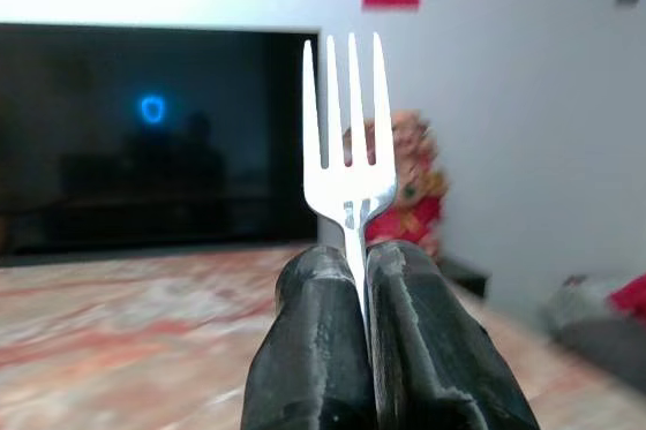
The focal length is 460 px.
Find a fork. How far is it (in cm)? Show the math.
Pixel: (344, 194)
Endpoints: (303, 184), (395, 184)
Apparent span = 395 - 303 = 92 px
Physical span: about 2.3 cm
Depth = focal length * physical span / apparent span = 460 * 2.3 / 92 = 11.5 cm
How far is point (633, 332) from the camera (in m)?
0.86
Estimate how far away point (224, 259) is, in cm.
86.4
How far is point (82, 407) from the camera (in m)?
0.40
